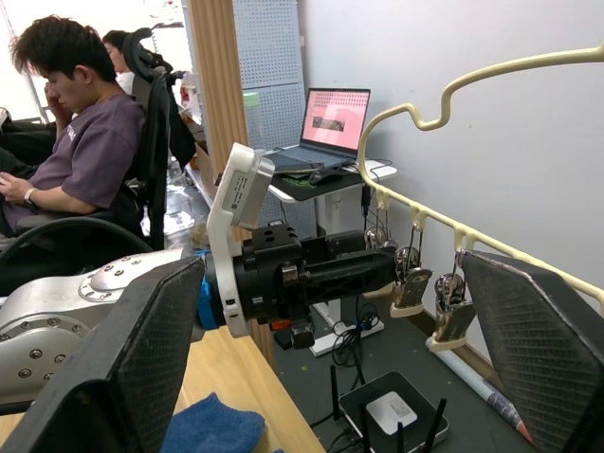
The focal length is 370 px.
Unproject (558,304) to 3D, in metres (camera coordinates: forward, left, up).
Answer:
(0.068, -0.047, -0.014)

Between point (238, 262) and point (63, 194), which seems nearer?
point (238, 262)

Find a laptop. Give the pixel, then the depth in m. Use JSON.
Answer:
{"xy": [334, 117], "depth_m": 1.397}

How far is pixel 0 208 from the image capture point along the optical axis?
108.8cm

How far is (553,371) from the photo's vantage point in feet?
0.224

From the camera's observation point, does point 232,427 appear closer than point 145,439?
No

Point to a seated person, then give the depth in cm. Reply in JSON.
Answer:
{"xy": [83, 140], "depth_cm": 100.4}

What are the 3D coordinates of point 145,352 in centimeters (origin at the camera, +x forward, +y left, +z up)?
(6.8, 2.9, -2.3)

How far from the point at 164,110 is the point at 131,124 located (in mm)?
125

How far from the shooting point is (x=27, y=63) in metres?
1.009

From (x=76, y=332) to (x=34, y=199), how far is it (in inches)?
41.07

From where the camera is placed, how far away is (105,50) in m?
1.083

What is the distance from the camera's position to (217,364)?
460mm

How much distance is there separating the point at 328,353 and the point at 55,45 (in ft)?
4.522

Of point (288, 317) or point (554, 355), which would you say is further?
point (288, 317)

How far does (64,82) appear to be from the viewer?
3.407 ft

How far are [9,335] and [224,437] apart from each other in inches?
8.85

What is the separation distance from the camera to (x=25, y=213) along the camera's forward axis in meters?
1.072

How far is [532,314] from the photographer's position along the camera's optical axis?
0.241ft
